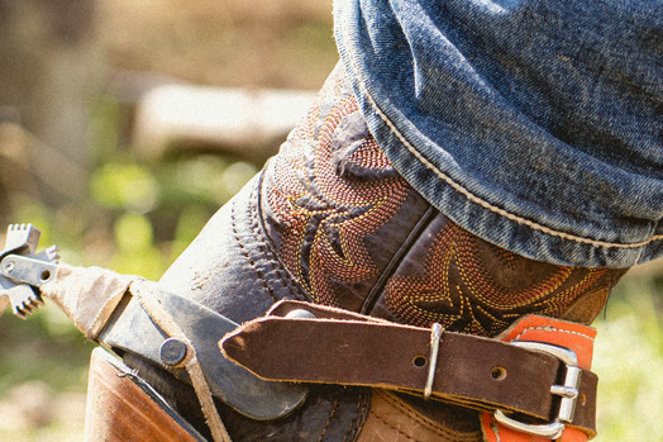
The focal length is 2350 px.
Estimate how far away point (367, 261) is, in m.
0.829
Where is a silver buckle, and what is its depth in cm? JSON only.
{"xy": [557, 390], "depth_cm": 83.3}
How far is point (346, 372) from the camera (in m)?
0.825
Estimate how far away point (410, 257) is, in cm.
82.1
